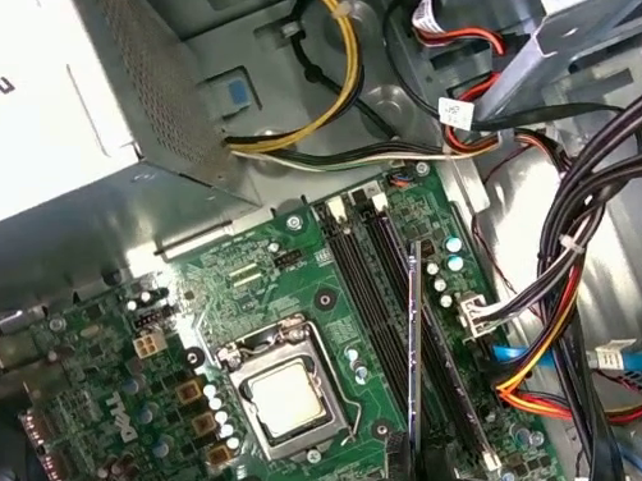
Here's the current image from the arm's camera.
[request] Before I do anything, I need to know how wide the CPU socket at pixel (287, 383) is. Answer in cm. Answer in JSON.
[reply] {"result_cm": 4.9}
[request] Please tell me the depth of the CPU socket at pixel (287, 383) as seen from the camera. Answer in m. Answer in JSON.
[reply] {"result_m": 0.260}
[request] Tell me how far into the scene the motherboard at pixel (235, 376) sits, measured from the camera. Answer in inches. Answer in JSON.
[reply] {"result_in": 10.2}
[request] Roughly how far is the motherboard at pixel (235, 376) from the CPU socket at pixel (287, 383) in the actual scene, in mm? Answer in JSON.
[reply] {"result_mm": 26}
